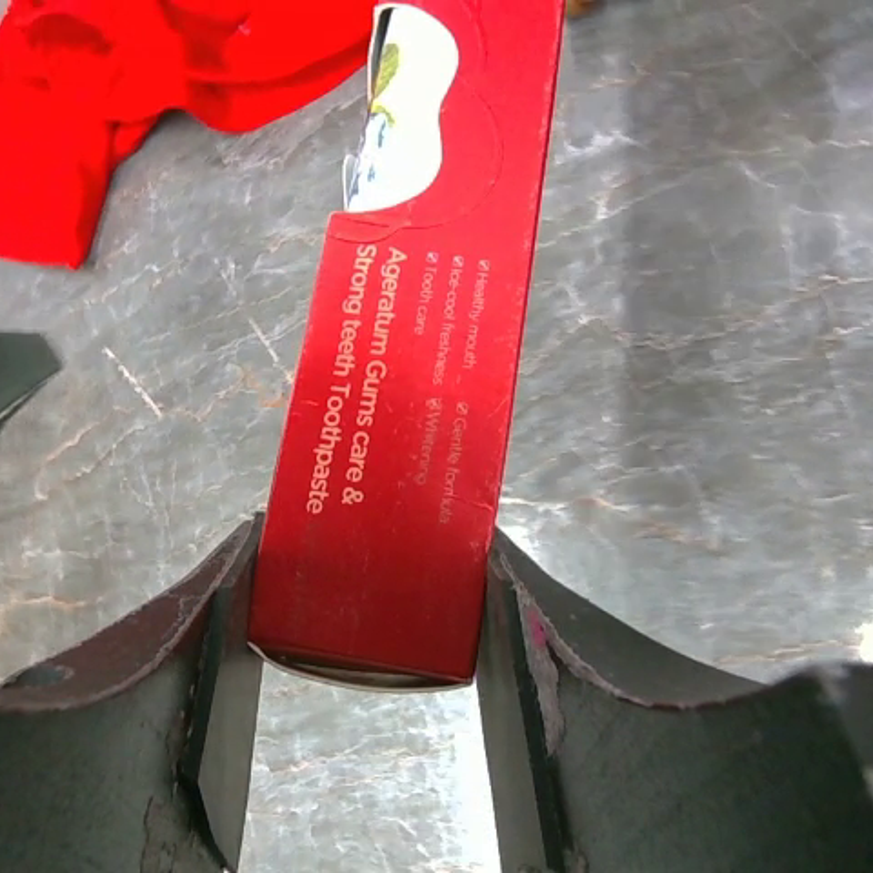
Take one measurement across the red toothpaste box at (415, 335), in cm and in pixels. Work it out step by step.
Actual size ≈ 3.9 cm
Edges: (307, 320), (518, 350)
Apparent size = sqrt((518 - 307)^2 + (350 - 320)^2) = 213 px
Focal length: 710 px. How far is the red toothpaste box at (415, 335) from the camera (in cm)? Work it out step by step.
Distance = focal length * actual size / apparent size = 710 * 3.9 / 213 = 13.0 cm
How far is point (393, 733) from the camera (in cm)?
30.5
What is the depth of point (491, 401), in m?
0.127
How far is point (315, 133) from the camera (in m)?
0.367
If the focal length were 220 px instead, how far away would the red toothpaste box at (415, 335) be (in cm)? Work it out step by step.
Distance = focal length * actual size / apparent size = 220 * 3.9 / 213 = 4.0 cm
